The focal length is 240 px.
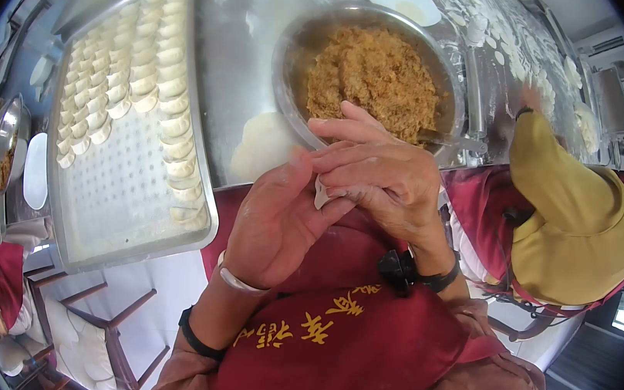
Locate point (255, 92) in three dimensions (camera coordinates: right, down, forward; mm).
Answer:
(-89, -163, 346)

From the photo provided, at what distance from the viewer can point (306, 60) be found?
333 mm

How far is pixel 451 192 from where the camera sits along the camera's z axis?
1.706ft

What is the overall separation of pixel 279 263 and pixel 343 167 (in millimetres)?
96

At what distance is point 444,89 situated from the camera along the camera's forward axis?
318 millimetres

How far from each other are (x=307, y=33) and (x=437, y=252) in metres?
0.339

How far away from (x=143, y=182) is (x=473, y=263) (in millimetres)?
739

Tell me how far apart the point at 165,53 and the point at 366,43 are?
1.116 feet

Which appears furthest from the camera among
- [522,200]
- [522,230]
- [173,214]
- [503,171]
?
[503,171]

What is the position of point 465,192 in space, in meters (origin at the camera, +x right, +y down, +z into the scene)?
(0.367, -0.008, 0.485)

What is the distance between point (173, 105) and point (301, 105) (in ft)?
0.661

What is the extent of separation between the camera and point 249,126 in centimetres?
34.1

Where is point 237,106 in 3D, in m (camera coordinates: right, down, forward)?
(-0.115, -0.138, 0.340)

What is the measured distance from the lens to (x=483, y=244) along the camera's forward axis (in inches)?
17.63

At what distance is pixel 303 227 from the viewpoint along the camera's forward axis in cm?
21.4

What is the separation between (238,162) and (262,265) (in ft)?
0.655

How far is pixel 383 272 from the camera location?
0.282m

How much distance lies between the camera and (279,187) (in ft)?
0.535

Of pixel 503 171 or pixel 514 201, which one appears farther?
pixel 503 171

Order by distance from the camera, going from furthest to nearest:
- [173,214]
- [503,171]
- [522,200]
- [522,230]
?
[503,171]
[522,200]
[522,230]
[173,214]

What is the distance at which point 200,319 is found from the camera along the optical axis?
206 mm
